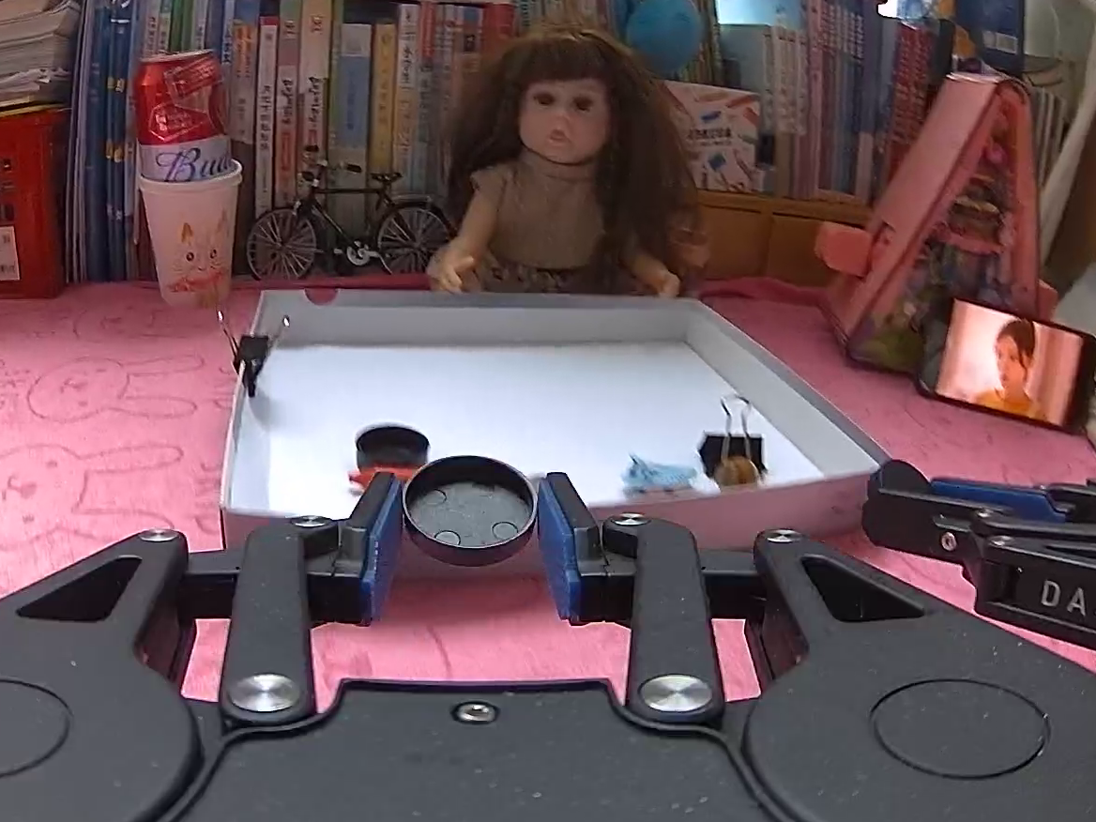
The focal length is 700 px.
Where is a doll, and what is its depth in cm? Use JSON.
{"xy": [570, 180], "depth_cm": 49.8}
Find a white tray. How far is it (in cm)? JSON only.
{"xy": [539, 384], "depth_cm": 41.0}
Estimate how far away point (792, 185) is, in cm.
63.8
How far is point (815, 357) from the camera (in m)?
0.497
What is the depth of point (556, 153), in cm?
48.2
